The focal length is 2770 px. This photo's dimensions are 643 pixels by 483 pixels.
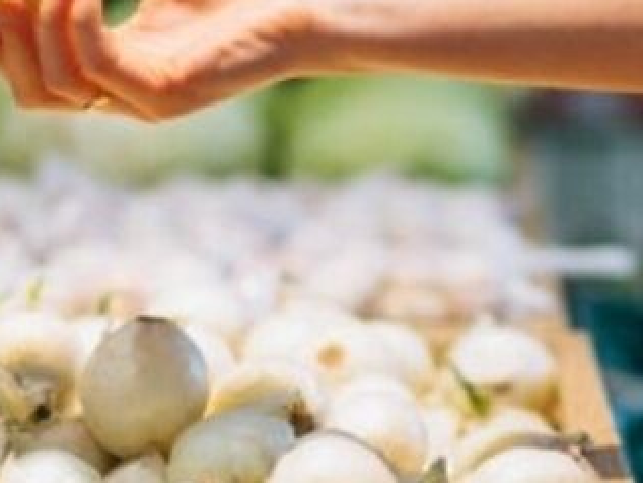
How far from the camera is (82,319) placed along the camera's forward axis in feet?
8.07

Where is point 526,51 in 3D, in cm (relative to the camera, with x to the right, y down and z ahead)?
(16, -14, 209)

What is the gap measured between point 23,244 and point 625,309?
1.24m

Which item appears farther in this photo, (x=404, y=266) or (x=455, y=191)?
(x=455, y=191)

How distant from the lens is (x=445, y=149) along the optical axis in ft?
13.6

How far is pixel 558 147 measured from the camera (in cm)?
622

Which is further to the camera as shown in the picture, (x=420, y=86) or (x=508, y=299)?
(x=420, y=86)

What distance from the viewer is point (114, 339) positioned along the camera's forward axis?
213 centimetres

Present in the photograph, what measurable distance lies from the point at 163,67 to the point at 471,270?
1.06 metres

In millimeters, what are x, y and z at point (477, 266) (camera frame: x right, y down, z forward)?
(171, 28, 3036)

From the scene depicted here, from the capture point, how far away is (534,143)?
608 cm

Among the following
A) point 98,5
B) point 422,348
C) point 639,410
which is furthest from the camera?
point 639,410

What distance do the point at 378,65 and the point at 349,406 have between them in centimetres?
28

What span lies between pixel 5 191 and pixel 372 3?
155 cm

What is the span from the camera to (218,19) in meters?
2.08

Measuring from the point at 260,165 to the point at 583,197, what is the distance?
207 centimetres

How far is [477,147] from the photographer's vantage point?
163 inches

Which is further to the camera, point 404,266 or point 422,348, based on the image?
point 404,266

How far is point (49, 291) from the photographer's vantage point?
2.62 metres

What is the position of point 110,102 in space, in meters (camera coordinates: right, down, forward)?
(-0.15, -0.10, 2.01)

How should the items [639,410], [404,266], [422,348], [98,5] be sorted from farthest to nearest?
1. [639,410]
2. [404,266]
3. [422,348]
4. [98,5]

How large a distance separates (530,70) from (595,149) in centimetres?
410

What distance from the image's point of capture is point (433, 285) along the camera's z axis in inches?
117
